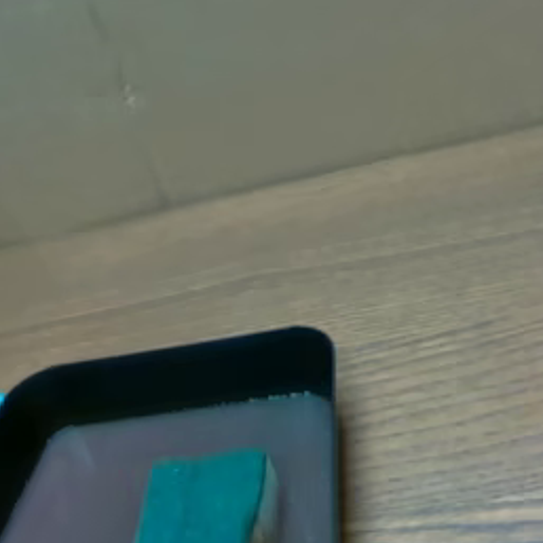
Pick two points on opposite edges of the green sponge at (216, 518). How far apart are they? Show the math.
True size ≈ 5.7 cm
Edge pixels: (140, 518), (273, 518)
Apparent size = 273 − 140 = 133 px
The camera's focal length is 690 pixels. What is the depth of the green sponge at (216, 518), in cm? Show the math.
Depth = focal length × true size ÷ apparent size = 690 × 5.7 ÷ 133 = 29.6 cm
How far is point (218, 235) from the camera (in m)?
0.579
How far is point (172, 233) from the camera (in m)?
0.609
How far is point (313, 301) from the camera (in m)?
0.453
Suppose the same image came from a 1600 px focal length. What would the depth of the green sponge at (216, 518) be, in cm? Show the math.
Depth = focal length × true size ÷ apparent size = 1600 × 5.7 ÷ 133 = 68.6 cm
